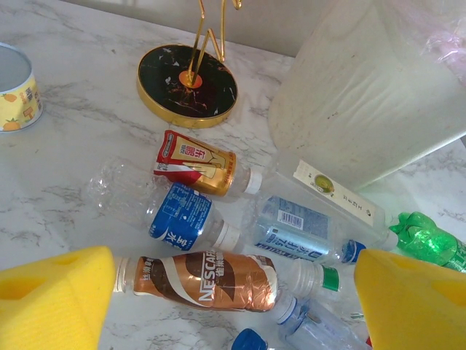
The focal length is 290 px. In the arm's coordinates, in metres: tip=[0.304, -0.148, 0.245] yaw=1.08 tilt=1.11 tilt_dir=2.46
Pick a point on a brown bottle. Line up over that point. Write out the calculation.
Brown bottle: pixel (212, 280)
Going straight down, the gripper lands at: (151, 318)
Error right in the picture ≈ 0.044 m
Error up in the picture ≈ 0.030 m
Picture right, in the arm's axes = (cos(yaw), sin(yaw)) = (cos(1.08), sin(1.08)) = (0.471, 0.882)
Picture up, in the arm's axes = (-sin(yaw), cos(yaw)) = (-0.882, 0.471)
Move = error right * picture right + error up * picture up = 0.044 * (0.471, 0.882) + 0.030 * (-0.882, 0.471) = (-0.006, 0.053) m
Goal = tip + move = (0.304, -0.148) + (-0.006, 0.053) = (0.298, -0.095) m
Distance to move = sqrt((-0.006)^2 + 0.053^2) = 0.053 m
Already lined up (within 0.02 m)? 0.053 >= 0.02, so no
